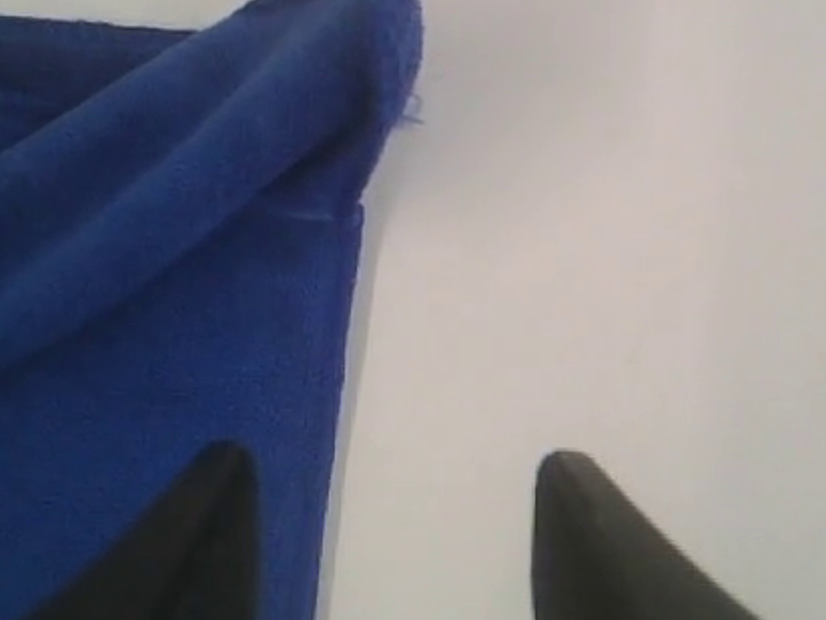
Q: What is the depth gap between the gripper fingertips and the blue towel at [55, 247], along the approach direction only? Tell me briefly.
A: Close to 0.115 metres.
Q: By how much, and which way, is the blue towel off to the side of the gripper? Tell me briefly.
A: Probably 0.076 metres left.
